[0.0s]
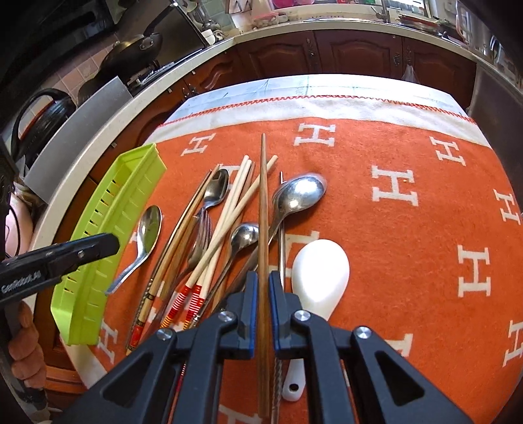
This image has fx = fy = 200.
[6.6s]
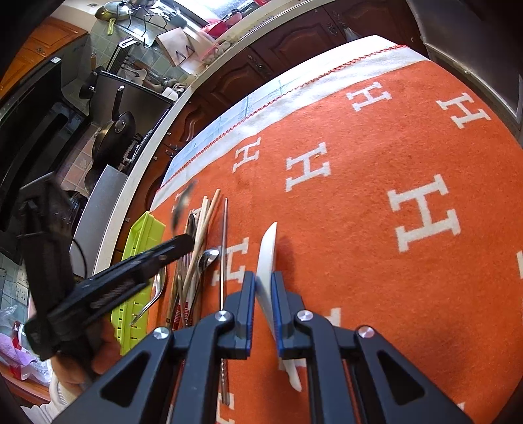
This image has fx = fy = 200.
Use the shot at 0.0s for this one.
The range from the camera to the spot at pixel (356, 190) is 6 inches.
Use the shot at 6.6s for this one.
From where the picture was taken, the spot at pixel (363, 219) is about 5 inches away.
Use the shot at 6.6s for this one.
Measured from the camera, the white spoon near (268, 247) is 5 inches away.
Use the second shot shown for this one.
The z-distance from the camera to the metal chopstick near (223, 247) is 8 inches.
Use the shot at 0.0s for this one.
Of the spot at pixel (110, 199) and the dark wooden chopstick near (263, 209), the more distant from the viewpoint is the spot at pixel (110, 199).
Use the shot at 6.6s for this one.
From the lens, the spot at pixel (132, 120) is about 26 inches away.
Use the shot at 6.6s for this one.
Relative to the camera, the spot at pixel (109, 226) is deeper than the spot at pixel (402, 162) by 12 inches.
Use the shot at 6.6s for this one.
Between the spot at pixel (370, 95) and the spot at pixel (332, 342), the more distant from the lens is the spot at pixel (370, 95).
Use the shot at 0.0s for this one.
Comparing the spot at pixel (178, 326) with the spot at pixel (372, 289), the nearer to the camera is the spot at pixel (372, 289).
